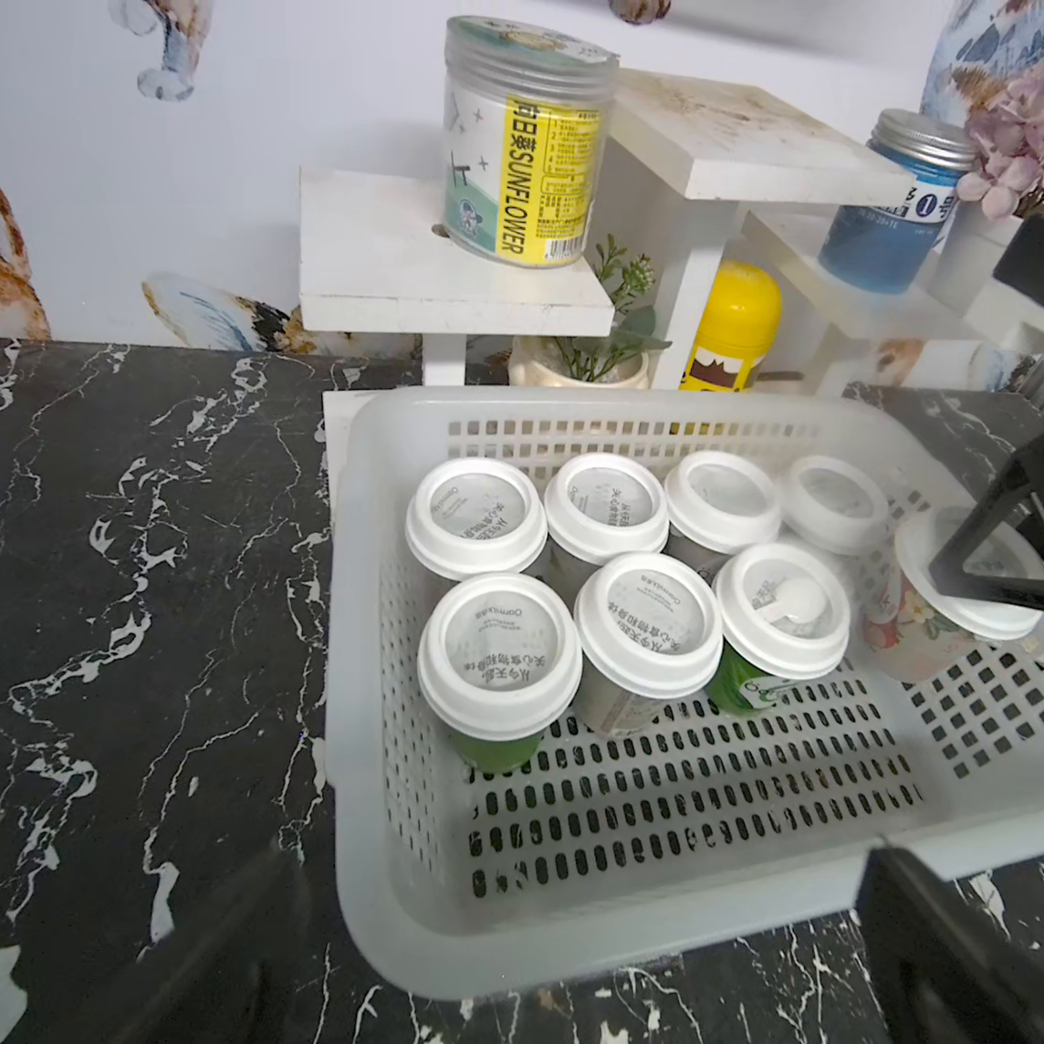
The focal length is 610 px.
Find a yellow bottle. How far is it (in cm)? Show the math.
Location: (744, 309)
Edges: (700, 321), (770, 345)
Span in pixels = √((770 − 700)² + (345 − 321)²) = 74 px
Real span ≈ 5.5 cm
Depth = focal length × real span / span in pixels = 610 × 5.5 / 74 = 45.3 cm
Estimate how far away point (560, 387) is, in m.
0.353
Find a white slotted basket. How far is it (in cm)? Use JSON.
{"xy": [689, 834], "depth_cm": 30.1}
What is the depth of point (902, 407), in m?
0.644
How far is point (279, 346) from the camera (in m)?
0.528
